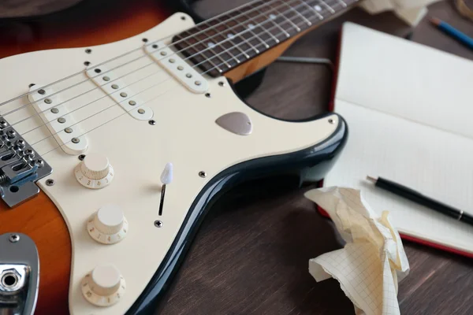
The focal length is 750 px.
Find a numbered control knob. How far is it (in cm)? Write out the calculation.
Pixel: (103, 286)
Endpoints: (83, 294), (122, 277)
Span in pixels = sqrt((122 - 83)^2 + (294 - 277)^2) = 43 px
Real span ≈ 2.8 cm
Distance = focal length * real span / span in pixels = 750 * 2.8 / 43 = 48.8 cm
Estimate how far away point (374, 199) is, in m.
0.65
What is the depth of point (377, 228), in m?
0.58
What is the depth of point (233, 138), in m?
0.61
